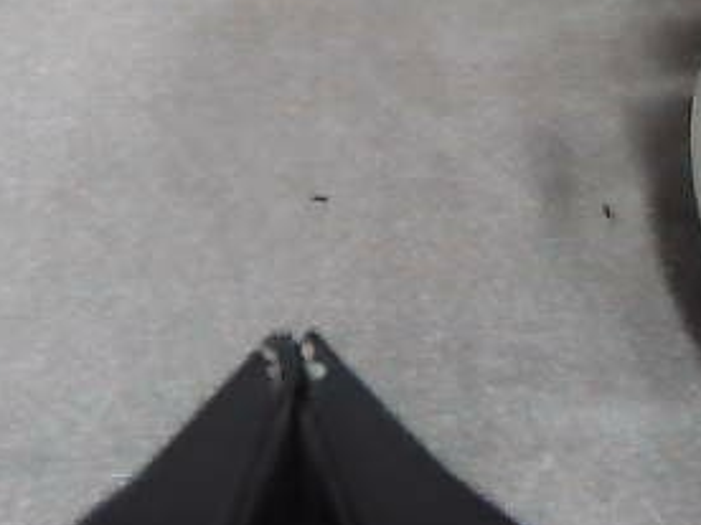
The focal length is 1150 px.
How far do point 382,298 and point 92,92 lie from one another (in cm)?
11.3

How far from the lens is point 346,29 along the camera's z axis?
0.354 metres

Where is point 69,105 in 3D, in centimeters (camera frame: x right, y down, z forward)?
(-8.0, -4.5, 32.2)

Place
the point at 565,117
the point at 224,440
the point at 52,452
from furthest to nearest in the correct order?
the point at 565,117 → the point at 52,452 → the point at 224,440

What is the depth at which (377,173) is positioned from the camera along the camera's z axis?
1.005 feet

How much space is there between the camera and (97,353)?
25.9 centimetres

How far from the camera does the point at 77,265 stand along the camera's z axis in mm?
278

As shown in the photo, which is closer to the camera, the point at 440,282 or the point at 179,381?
the point at 179,381

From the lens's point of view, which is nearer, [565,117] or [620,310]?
[620,310]

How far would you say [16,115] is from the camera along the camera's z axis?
0.317 m

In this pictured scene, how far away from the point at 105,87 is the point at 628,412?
0.560 ft

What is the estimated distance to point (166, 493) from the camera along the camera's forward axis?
94 mm

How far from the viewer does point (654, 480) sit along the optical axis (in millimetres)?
243

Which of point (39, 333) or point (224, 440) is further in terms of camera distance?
point (39, 333)

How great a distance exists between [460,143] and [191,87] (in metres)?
0.080

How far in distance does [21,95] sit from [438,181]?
0.122 metres

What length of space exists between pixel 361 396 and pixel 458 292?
16.7 centimetres

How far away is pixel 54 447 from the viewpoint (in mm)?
241

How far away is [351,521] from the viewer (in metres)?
0.090

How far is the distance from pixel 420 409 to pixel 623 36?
0.160 metres

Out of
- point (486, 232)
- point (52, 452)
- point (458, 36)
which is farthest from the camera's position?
point (458, 36)

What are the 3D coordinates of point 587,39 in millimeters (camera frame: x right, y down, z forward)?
(73, -69, 354)

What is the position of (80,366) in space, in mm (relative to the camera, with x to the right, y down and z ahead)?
(-60, 23, 256)
